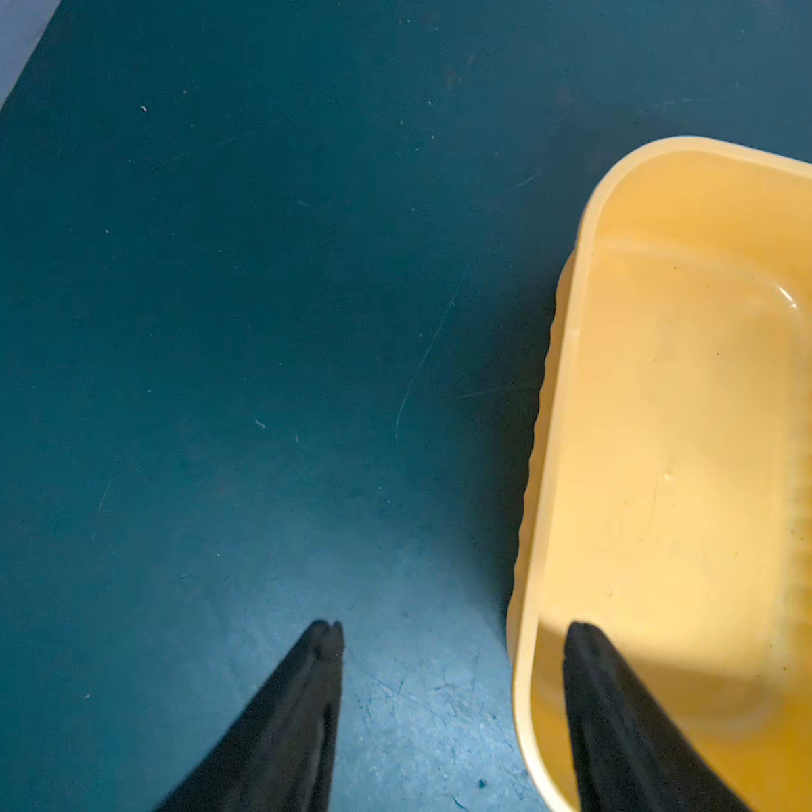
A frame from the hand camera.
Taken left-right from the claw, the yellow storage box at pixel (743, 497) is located 5.7 in to the right.
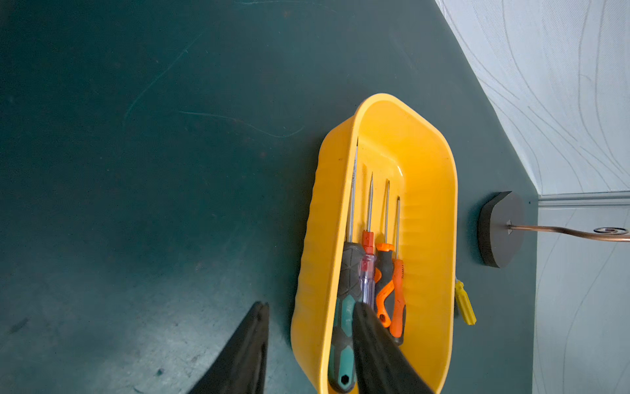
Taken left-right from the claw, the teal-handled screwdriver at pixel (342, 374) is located 0.9 in to the right.
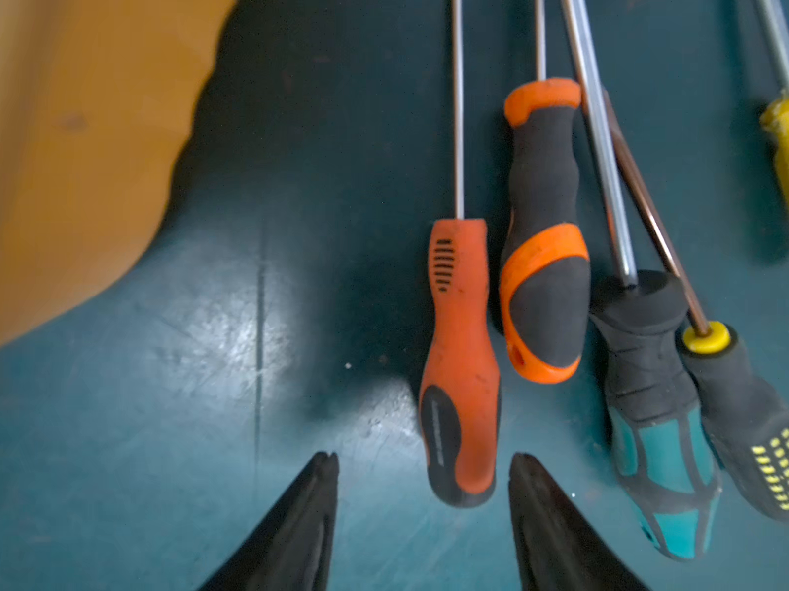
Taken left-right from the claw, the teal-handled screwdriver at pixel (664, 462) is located 3.1 in to the right.
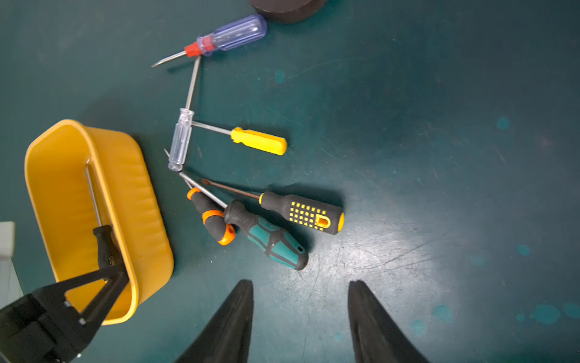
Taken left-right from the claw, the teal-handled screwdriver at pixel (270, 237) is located 1.1 in to the left.
